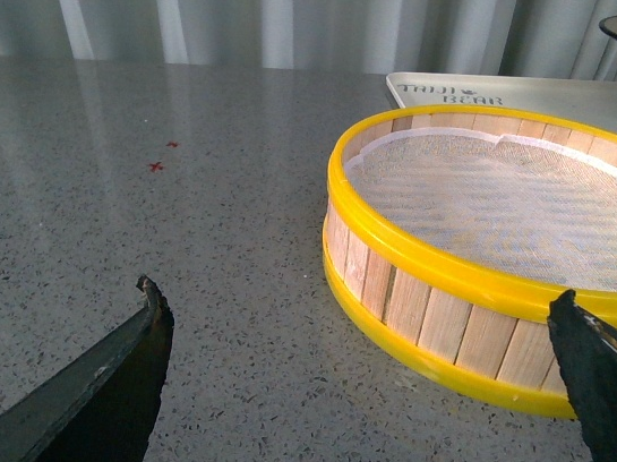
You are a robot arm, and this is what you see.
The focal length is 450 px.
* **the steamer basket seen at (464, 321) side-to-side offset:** right: 5.2 cm
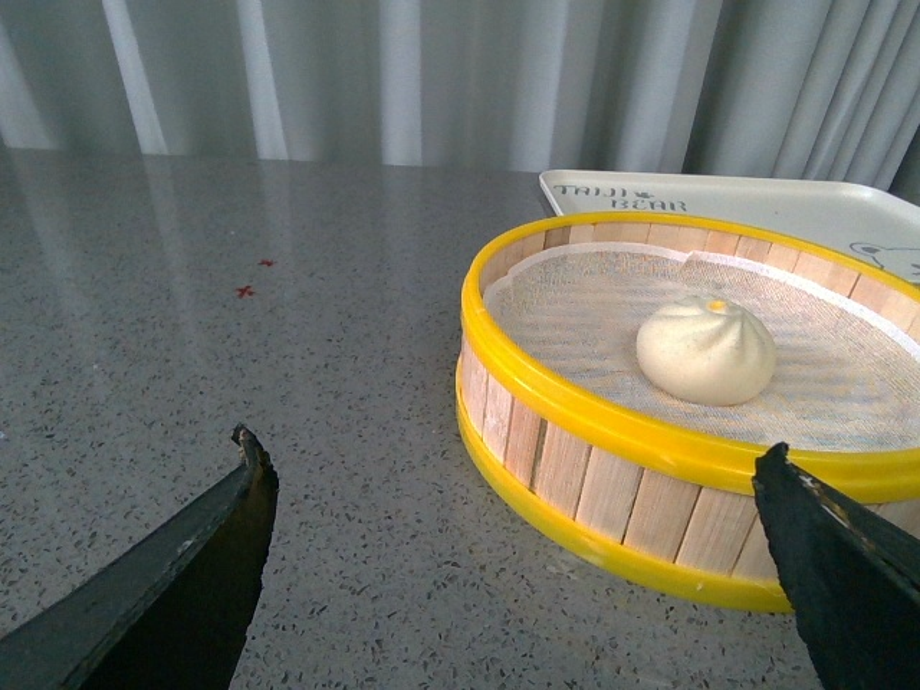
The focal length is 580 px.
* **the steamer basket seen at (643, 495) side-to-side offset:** right: 5.0 cm
